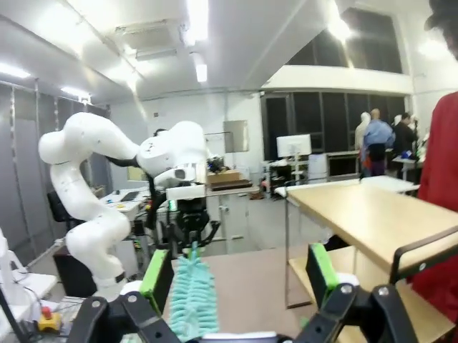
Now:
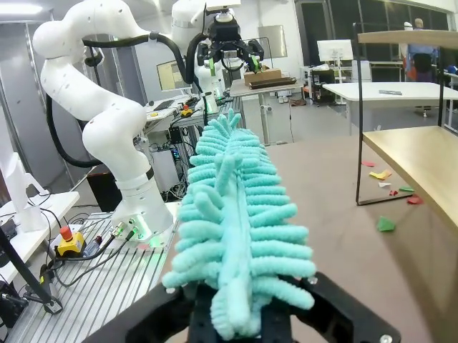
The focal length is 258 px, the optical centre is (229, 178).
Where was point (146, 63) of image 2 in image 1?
hidden
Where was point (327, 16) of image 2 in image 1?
[289, 110]
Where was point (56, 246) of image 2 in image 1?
[35, 321]
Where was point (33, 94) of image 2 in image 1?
[8, 160]
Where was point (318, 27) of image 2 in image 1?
[280, 121]
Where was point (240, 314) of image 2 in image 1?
out of view
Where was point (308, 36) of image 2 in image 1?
[270, 130]
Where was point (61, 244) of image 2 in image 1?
[41, 321]
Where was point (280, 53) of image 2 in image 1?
[242, 147]
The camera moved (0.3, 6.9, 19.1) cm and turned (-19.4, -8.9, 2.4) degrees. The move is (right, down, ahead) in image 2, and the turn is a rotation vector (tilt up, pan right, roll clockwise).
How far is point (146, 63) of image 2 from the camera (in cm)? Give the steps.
In image 1: hidden, so can't triangulate
Depth ≈ 510.4 cm
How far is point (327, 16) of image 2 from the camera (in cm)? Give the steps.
In image 1: (289, 110)
Lens distortion: too large to triangulate
Depth ≈ 545.3 cm
